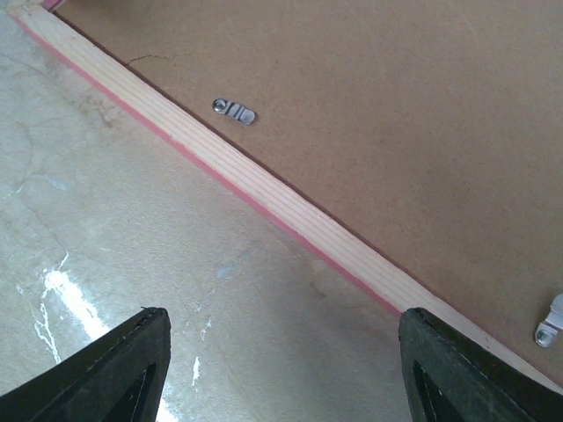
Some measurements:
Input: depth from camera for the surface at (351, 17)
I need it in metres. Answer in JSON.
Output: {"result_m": 0.193}
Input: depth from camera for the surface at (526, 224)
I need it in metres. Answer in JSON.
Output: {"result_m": 0.165}
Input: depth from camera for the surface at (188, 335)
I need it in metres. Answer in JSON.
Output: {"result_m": 0.154}
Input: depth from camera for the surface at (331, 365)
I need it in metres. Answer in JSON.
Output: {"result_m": 0.151}
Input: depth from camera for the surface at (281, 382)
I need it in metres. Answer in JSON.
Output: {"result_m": 0.149}
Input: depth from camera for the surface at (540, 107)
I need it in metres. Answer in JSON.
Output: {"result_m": 0.179}
